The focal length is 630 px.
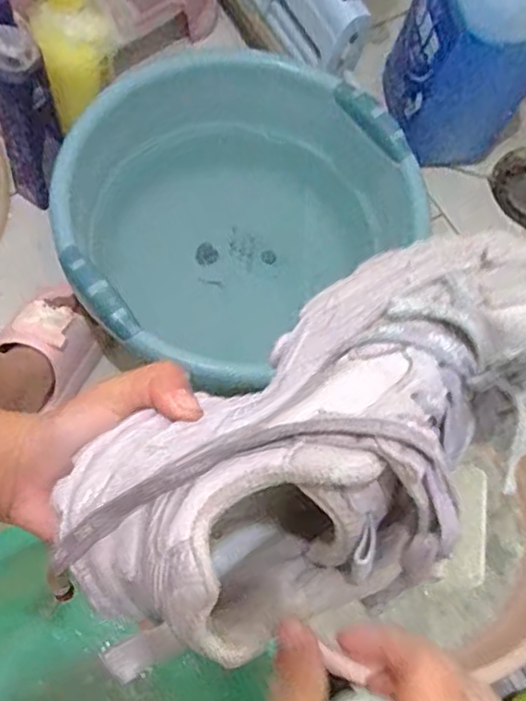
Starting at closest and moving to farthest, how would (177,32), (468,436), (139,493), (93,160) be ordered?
(139,493) → (468,436) → (93,160) → (177,32)

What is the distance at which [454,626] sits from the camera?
1.965ft

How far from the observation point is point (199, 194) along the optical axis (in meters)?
0.786

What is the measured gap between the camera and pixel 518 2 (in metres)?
0.729

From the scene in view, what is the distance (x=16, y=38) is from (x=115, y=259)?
0.702ft

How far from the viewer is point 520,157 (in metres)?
0.947

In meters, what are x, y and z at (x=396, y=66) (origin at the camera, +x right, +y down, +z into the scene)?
(0.148, -0.312, 0.859)

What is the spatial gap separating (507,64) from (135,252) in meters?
0.442

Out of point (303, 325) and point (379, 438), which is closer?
point (379, 438)

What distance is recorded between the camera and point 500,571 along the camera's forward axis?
647 mm

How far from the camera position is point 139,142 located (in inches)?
29.44

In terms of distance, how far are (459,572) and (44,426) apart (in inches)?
20.00

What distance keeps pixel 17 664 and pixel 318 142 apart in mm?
650

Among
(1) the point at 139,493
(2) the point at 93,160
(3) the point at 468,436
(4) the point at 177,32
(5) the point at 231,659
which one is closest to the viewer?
(5) the point at 231,659

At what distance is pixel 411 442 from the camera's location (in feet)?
0.676

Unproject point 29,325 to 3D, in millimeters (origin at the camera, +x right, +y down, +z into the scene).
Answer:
(-245, -22, 664)

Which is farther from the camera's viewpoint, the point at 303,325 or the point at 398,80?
the point at 398,80

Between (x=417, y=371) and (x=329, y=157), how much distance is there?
58.1 centimetres

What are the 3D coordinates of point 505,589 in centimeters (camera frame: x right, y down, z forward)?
(24.9, 24.8, 64.1)

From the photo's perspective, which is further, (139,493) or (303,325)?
(303,325)

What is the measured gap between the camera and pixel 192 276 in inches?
31.60

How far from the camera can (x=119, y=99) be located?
71.2cm

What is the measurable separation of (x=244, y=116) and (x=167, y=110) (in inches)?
3.28
